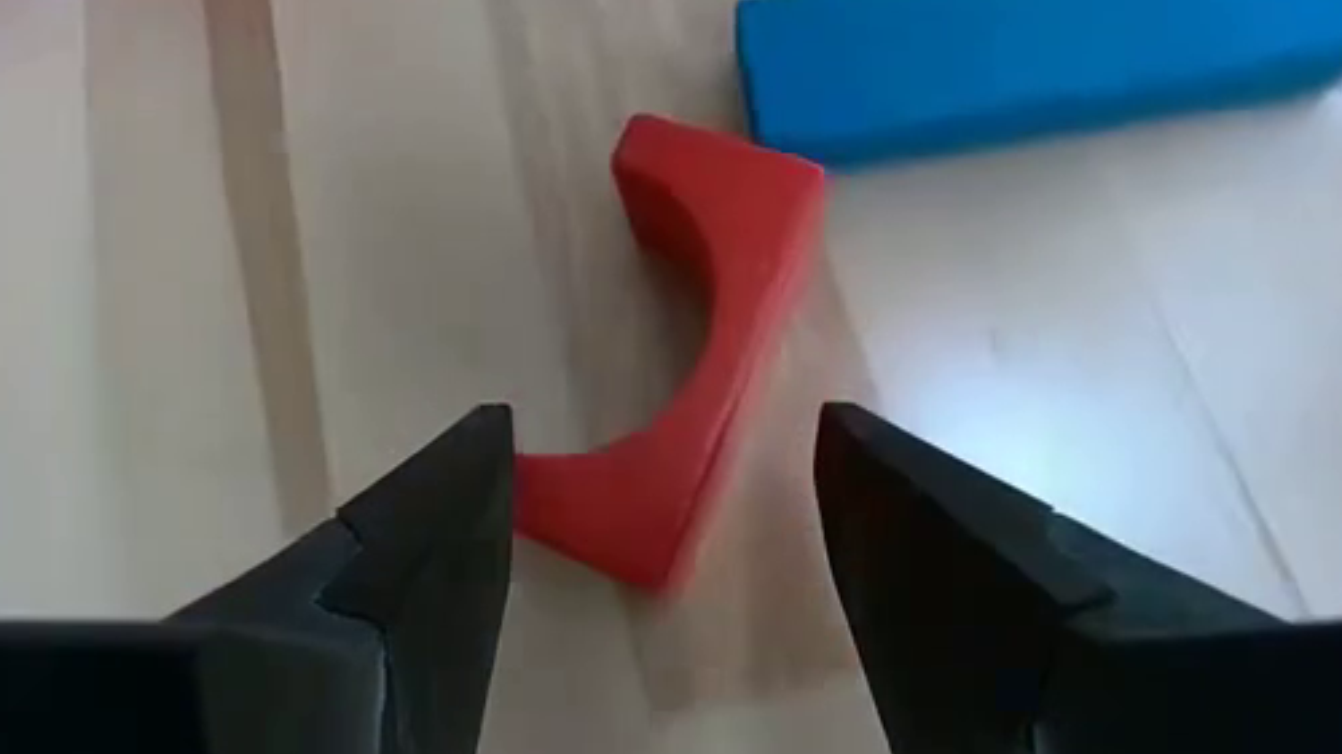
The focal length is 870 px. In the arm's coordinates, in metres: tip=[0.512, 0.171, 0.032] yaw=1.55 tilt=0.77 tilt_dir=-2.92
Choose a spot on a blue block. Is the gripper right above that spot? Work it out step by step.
Blue block: at (1201, 9)
Where the gripper would land: (668, 451)
Error right in the picture ≈ 0.082 m
Error up in the picture ≈ 0.065 m
Picture right, in the arm's axes = (cos(yaw), sin(yaw)) = (cos(1.55), sin(1.55)) = (0.021, 1.000)
Picture up, in the arm's axes = (-sin(yaw), cos(yaw)) = (-1.000, 0.021)
Move = error right × picture right + error up × picture up = 0.082 × (0.021, 1.000) + 0.065 × (-1.000, 0.021) = (-0.063, 0.083) m
New position = tip + move = (0.512, 0.171) + (-0.063, 0.083) = (0.449, 0.254) m
Distance to move = √((-0.063)² + 0.083²) = 0.104 m
Lined up (within 0.02 m)? 0.104 ≥ 0.02, so no
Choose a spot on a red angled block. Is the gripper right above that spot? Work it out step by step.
Red angled block: at (723, 197)
Where the gripper would land: (668, 451)
Error right in the picture ≈ 0.009 m
Error up in the picture ≈ 0.035 m
Picture right, in the arm's axes = (cos(yaw), sin(yaw)) = (cos(1.55), sin(1.55)) = (0.021, 1.000)
Picture up, in the arm's axes = (-sin(yaw), cos(yaw)) = (-1.000, 0.021)
Move = error right × picture right + error up × picture up = 0.009 × (0.021, 1.000) + 0.035 × (-1.000, 0.021) = (-0.035, 0.010) m
New position = tip + move = (0.512, 0.171) + (-0.035, 0.010) = (0.477, 0.181) m
Distance to move = √((-0.035)² + 0.010²) = 0.036 m
Lined up (within 0.02 m)? 0.036 ≥ 0.02, so no
